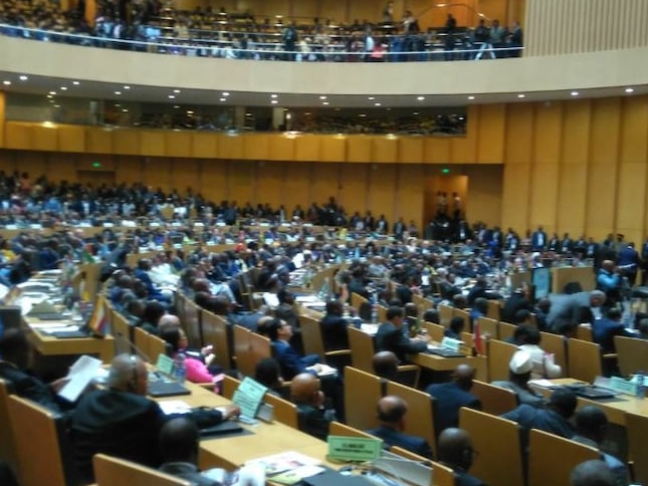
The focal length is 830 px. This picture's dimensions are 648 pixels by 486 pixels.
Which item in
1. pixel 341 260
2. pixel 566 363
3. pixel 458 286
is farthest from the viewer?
pixel 341 260

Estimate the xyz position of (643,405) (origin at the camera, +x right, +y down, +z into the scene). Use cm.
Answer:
(250, 127, 660)

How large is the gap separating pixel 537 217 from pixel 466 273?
505 inches

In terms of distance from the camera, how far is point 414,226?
3136cm

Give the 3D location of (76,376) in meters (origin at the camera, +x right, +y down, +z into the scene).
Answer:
(-1.55, 0.83, 5.17)

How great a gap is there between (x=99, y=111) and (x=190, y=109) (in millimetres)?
3425

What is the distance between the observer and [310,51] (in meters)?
28.1

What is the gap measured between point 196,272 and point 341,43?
1818cm

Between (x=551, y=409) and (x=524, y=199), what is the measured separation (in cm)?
2437

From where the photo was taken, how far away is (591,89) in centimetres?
2528

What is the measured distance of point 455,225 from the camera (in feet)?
101

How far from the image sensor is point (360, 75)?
27.2m

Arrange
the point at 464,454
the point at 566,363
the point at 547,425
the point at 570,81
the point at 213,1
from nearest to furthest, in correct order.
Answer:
1. the point at 464,454
2. the point at 547,425
3. the point at 566,363
4. the point at 570,81
5. the point at 213,1

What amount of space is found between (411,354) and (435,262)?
1001 centimetres

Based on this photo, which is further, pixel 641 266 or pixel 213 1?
pixel 213 1

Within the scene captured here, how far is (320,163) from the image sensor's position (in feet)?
111

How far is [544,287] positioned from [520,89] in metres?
10.9

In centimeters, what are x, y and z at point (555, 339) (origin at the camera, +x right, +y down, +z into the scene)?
(251, 106, 915)

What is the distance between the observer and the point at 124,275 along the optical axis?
11293 millimetres

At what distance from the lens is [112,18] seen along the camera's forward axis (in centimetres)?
2867

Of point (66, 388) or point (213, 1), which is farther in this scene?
point (213, 1)

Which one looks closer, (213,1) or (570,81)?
(570,81)

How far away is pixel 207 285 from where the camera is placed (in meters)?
11.3
